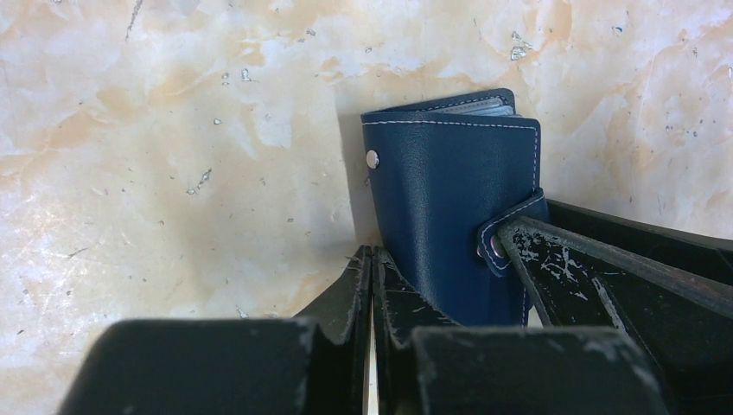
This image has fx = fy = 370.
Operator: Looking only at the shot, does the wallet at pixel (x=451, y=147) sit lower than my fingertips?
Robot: No.
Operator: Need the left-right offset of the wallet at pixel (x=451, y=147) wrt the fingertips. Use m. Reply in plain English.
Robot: To be in line with the wallet at pixel (x=451, y=147), the fingertips should slide 0.030 metres right.
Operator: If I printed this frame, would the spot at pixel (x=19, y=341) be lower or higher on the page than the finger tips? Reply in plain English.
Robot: In the frame, the spot at pixel (x=19, y=341) appears lower than the finger tips.
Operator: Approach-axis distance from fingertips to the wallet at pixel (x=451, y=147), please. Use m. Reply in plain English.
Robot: The approach depth from the fingertips to the wallet at pixel (x=451, y=147) is about 0.026 metres.
